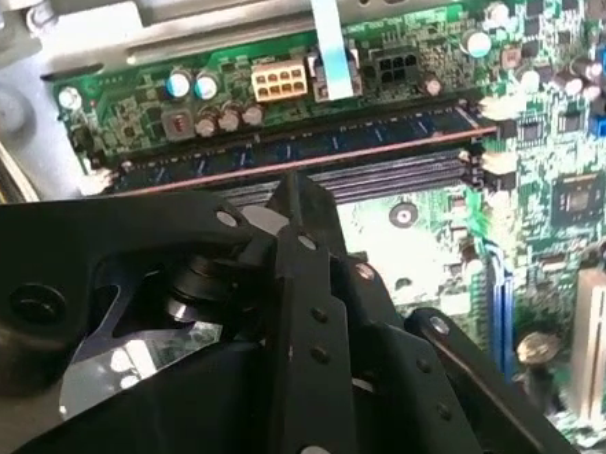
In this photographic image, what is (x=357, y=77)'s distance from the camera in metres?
0.190

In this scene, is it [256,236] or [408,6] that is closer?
[256,236]

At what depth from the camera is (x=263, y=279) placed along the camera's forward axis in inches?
4.28

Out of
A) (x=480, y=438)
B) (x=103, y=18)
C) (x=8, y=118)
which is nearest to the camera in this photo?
(x=480, y=438)

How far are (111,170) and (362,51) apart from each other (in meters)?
0.102

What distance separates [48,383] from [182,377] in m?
0.017

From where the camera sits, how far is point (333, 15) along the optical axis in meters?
0.174

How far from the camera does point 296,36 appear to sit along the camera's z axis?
0.625ft

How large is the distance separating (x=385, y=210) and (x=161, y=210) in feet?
0.455

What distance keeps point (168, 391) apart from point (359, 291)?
53 millimetres

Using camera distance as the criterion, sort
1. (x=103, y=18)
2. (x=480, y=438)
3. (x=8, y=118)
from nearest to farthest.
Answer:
1. (x=480, y=438)
2. (x=103, y=18)
3. (x=8, y=118)

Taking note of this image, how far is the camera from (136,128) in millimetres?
205

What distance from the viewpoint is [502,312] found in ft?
0.807

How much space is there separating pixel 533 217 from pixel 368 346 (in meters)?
0.159

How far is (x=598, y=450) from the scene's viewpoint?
301 millimetres

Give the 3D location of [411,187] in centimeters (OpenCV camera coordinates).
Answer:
(4.2, -1.6, 21.5)

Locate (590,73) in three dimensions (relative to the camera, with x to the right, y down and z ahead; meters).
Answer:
(0.099, -0.053, 0.190)

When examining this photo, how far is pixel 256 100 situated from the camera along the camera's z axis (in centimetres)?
19.7

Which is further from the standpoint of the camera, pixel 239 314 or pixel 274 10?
pixel 274 10

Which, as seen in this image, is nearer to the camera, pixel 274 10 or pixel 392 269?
pixel 274 10

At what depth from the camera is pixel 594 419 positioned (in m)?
0.290

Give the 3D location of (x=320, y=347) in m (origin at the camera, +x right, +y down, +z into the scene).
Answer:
(0.003, 0.018, 0.084)

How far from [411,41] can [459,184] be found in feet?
0.192
